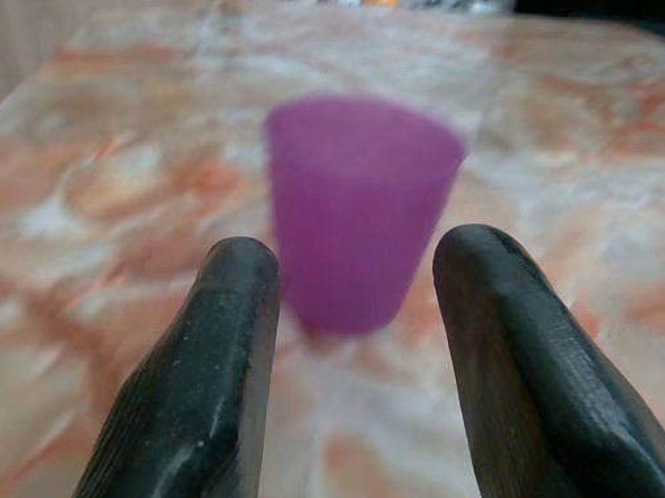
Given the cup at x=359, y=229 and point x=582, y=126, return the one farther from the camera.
point x=582, y=126
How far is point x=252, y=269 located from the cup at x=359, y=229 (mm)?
101 mm
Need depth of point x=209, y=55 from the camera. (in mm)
551 mm
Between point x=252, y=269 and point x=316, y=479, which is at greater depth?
point x=316, y=479
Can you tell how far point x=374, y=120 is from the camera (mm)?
222 mm
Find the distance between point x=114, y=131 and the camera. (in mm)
372 mm
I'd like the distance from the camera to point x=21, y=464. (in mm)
166 mm
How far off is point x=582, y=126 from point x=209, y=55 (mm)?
371 mm
